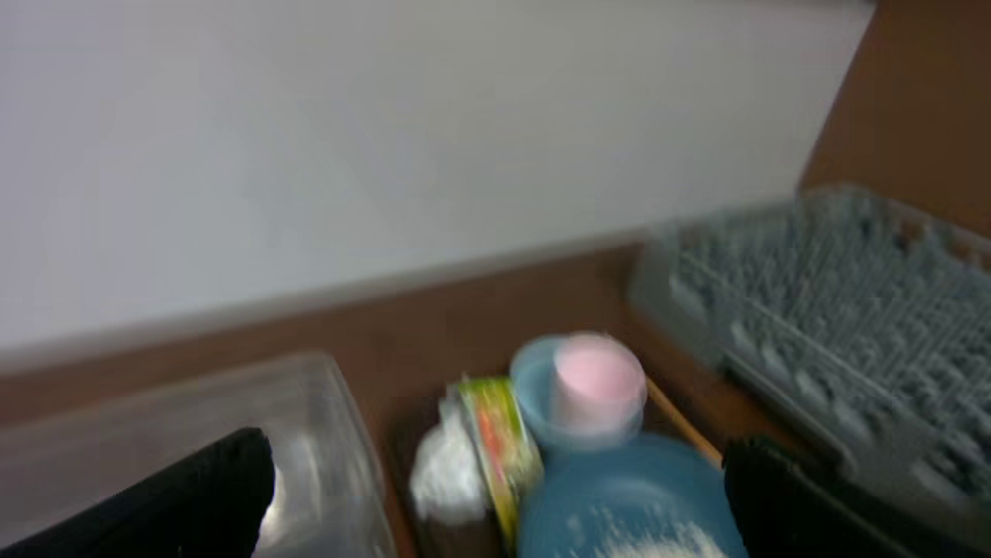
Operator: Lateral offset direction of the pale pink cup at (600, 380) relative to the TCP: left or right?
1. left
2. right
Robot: 2
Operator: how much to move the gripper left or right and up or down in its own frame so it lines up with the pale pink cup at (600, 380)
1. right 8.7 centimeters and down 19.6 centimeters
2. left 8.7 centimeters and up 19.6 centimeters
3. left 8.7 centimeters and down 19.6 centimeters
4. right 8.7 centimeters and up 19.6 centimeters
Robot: 1
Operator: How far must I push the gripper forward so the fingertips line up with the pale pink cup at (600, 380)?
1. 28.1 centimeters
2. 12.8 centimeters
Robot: 1
